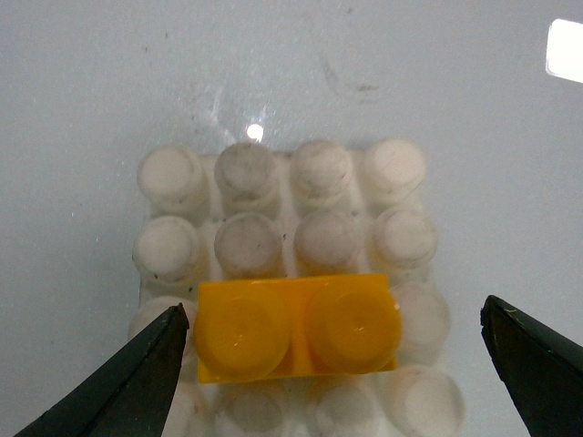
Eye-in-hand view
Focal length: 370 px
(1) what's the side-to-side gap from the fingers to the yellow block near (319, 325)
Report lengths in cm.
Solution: 0.1 left
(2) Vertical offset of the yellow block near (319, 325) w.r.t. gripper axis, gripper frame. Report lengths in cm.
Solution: 0.7 down
